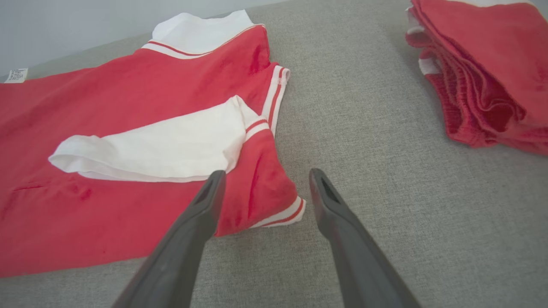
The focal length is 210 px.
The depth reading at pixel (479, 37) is 0.151 meters.
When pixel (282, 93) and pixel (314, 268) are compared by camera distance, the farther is pixel (282, 93).
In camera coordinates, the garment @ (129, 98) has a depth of 0.219 meters.
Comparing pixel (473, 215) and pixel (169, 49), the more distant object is pixel (169, 49).
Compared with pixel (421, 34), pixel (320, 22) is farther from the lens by 0.070 meters.
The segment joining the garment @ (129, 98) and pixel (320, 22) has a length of 0.238 meters.
